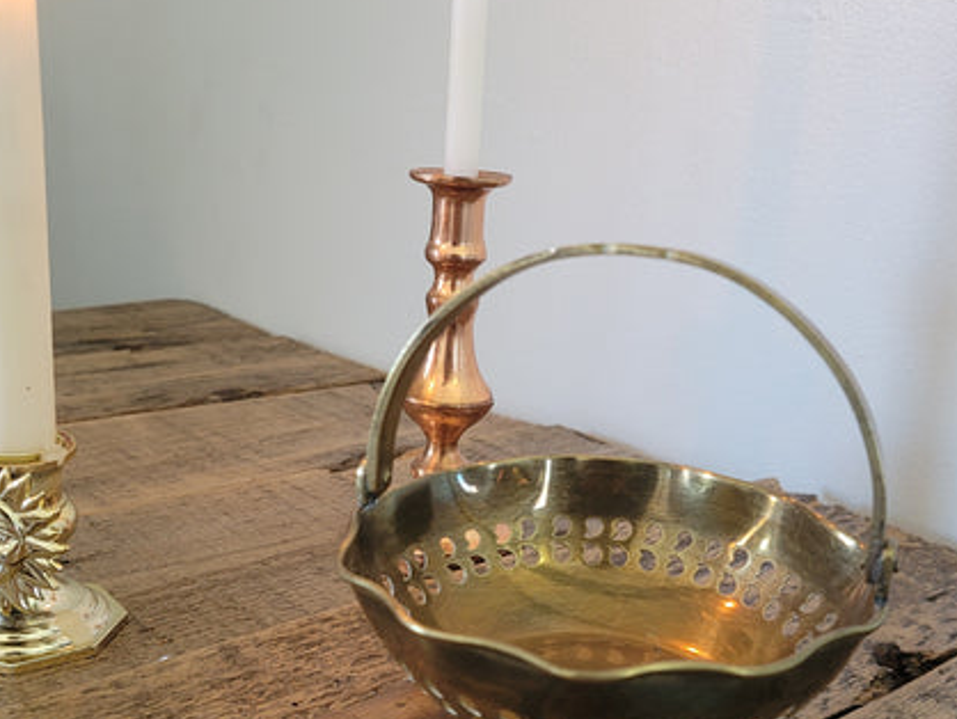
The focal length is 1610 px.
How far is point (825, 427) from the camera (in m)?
0.61
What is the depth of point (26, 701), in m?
0.43
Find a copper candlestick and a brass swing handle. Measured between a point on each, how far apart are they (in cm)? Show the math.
Copper candlestick: at (454, 349), depth ≈ 53.5 cm
Brass swing handle: at (459, 301), depth ≈ 39.5 cm
Difference across the image ≈ 0.4 cm
Depth difference = 53.5 - 39.5 = 14.0 cm
Total distance = √(difference across the image² + depth difference²) = √(0.4² + 14.0²) = 14.0 cm
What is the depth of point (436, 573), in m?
0.44
